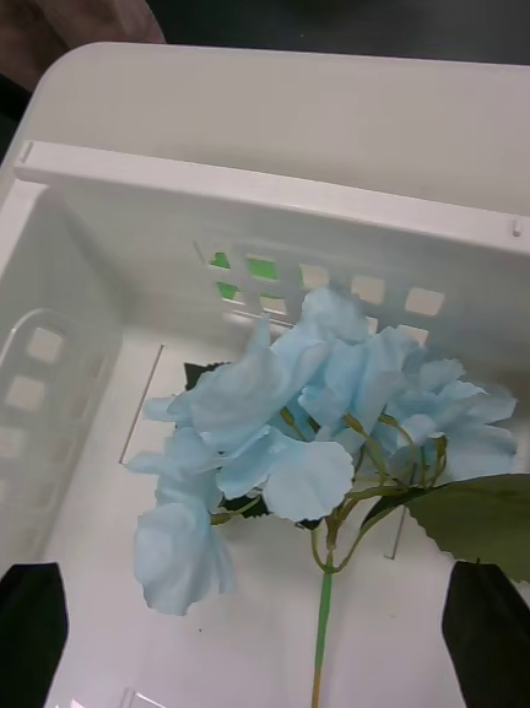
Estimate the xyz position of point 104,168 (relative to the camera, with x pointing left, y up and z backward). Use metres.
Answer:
(0.068, 0.079, -0.200)

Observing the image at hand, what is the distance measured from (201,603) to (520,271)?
0.220m

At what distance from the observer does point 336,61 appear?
0.343m

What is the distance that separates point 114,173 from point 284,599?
22.1 cm

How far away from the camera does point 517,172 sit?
0.297m

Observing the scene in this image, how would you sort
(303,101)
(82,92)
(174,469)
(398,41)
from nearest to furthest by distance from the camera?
(174,469)
(303,101)
(82,92)
(398,41)

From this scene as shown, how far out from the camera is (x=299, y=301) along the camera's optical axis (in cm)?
24.1

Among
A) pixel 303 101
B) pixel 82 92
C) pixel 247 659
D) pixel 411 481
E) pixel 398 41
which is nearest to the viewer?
pixel 411 481

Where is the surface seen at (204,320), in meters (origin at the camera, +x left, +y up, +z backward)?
(0.037, 0.020, -0.293)

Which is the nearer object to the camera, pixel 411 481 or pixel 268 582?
pixel 411 481

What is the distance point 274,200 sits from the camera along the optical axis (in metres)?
0.182

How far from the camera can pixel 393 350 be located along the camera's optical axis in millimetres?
200

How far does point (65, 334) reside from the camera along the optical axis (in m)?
0.253

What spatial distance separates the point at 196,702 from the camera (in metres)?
0.245

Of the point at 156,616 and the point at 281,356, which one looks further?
the point at 156,616

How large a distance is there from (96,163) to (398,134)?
0.211 m

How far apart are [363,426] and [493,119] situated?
0.242m

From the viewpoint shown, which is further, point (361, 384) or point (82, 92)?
point (82, 92)

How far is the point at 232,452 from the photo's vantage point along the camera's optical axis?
7.02 inches

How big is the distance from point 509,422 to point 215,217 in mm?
182

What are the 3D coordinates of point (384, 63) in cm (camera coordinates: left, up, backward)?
(-8.5, 20.8, -33.5)

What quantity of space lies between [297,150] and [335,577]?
0.269 m

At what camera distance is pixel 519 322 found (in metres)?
0.198
